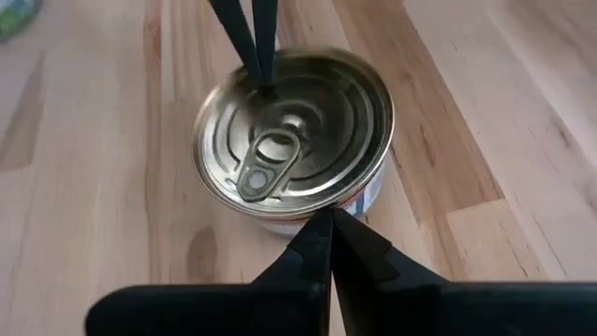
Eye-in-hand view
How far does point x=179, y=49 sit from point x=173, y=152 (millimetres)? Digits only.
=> 90
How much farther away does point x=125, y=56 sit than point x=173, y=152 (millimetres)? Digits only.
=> 45
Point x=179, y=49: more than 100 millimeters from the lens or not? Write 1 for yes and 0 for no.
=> 1
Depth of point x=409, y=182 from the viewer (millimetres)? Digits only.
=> 155
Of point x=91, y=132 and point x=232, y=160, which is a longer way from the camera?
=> point x=91, y=132
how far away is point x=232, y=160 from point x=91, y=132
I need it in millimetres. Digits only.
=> 137
